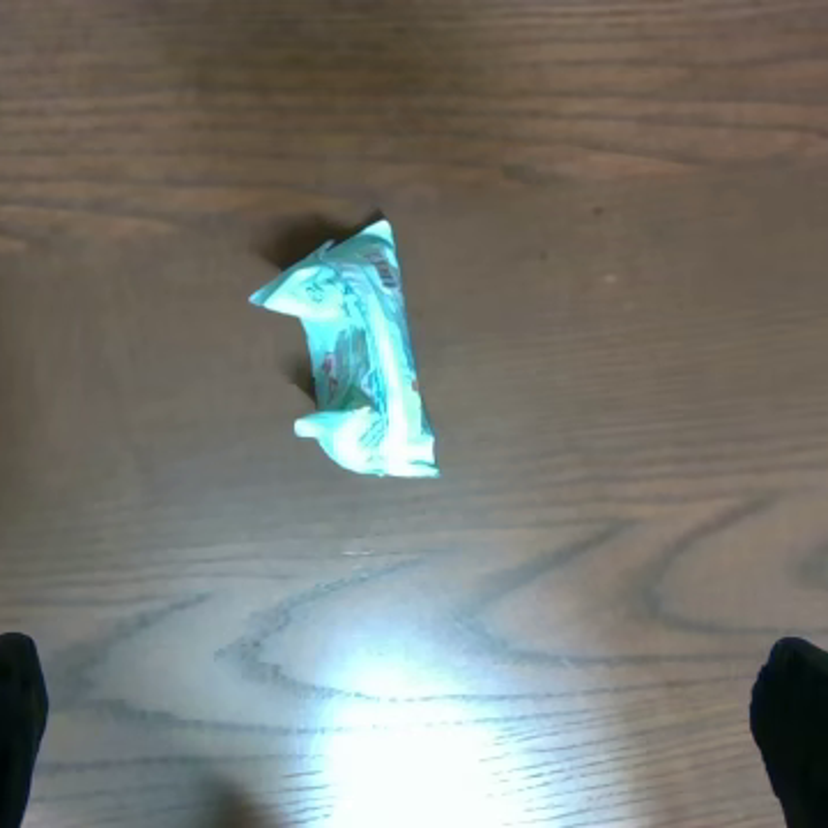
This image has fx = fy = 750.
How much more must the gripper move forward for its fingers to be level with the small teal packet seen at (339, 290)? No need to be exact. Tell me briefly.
28 cm forward.
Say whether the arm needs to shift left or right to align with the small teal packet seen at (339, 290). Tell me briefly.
Hmm, left.
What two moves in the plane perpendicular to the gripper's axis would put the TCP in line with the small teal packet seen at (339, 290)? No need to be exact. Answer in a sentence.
Move the gripper 3 cm left and 3 cm down.
